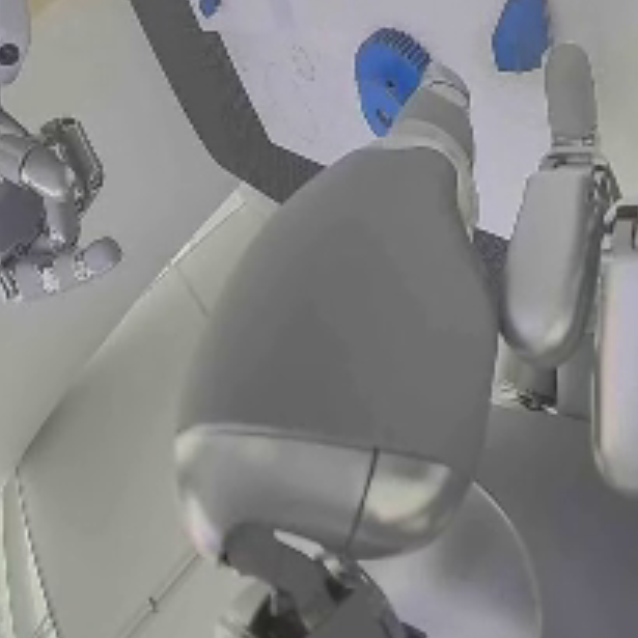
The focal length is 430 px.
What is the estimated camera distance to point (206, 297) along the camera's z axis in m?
1.611

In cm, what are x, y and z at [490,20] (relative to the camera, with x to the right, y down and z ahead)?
(6.0, -8.9, 12.9)

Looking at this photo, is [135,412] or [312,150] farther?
[135,412]

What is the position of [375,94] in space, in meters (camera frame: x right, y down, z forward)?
(0.024, -0.087, 0.194)

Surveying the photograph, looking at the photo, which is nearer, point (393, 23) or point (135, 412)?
point (393, 23)

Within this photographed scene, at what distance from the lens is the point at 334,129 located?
29.5 cm

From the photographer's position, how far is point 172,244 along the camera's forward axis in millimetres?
1788

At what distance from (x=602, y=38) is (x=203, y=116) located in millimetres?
606

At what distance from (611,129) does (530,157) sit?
0.044m

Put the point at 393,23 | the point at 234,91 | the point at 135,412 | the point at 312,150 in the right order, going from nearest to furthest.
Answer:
the point at 393,23 < the point at 312,150 < the point at 234,91 < the point at 135,412

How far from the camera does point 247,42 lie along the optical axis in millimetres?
313

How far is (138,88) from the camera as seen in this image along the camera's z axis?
1465 millimetres

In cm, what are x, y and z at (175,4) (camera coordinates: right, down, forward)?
(-18.4, -26.5, 42.9)

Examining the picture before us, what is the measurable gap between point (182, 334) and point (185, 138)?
60.8 cm

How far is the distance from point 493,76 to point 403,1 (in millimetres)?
51

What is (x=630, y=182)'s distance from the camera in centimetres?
12.2

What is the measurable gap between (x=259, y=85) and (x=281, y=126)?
0.121ft

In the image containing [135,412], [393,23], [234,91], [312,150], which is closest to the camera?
[393,23]

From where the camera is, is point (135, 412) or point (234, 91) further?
point (135, 412)

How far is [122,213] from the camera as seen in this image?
1.605m

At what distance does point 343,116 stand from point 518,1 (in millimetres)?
177

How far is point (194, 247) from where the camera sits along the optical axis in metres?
1.812

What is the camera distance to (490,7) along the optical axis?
12.5 cm
